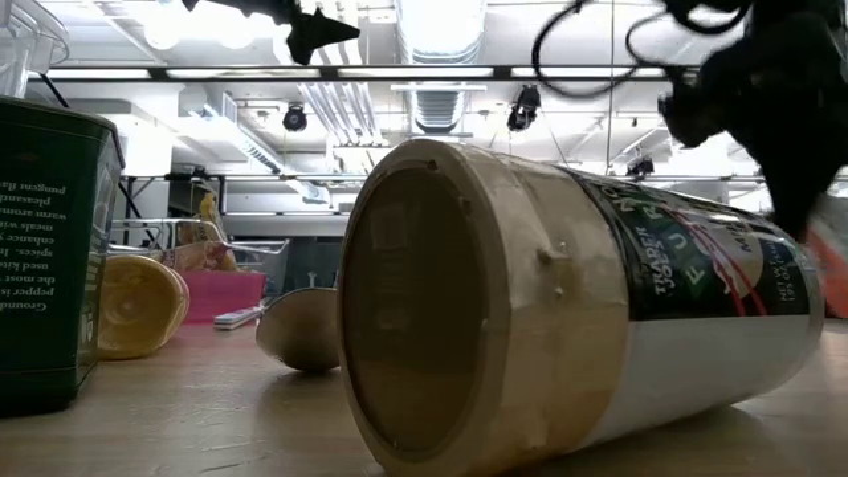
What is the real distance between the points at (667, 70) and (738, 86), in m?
0.05
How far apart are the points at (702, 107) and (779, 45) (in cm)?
9.4
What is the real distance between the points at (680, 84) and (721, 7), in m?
0.06
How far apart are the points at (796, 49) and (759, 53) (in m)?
0.02
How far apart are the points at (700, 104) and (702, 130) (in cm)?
3.4
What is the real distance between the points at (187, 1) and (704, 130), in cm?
58.7
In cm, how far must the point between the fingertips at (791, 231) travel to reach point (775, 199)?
2.4
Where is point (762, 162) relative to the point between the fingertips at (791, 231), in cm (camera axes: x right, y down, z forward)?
-1.7, -4.7, 0.3
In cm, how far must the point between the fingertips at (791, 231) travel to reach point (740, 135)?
7.3
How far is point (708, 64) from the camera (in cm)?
26.6
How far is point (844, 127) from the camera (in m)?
0.27
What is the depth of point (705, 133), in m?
0.36
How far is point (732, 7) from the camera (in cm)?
30.9
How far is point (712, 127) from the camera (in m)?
0.36
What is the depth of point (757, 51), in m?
0.25
